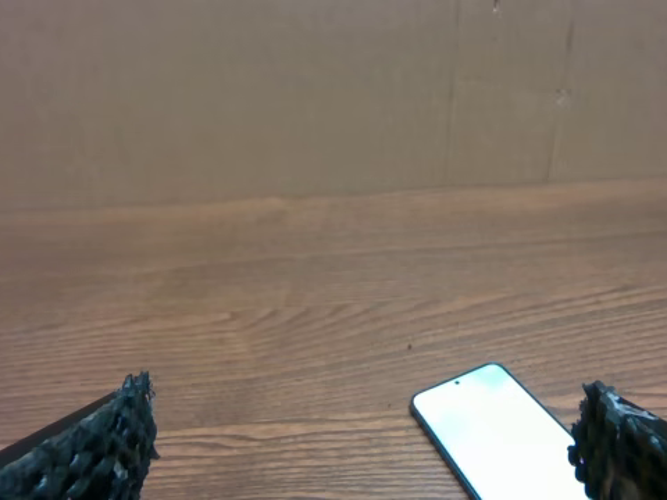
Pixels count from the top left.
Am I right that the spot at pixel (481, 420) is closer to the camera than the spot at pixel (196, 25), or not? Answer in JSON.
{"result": true}
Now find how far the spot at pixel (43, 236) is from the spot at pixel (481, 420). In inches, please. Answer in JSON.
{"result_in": 21.1}
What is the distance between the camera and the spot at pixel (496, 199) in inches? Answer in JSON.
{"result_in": 22.6}
